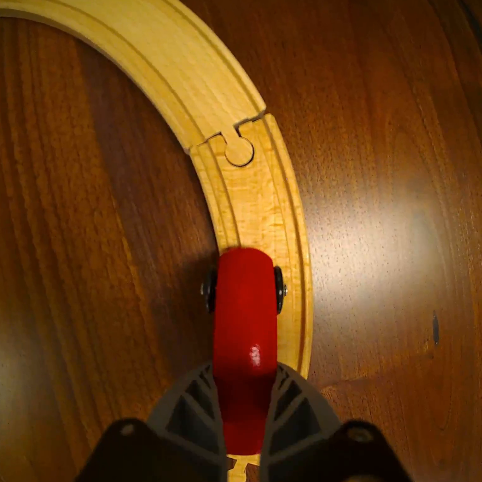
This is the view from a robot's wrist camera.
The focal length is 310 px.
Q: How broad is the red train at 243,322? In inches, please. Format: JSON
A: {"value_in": 0.9}
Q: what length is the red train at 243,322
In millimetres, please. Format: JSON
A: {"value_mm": 79}
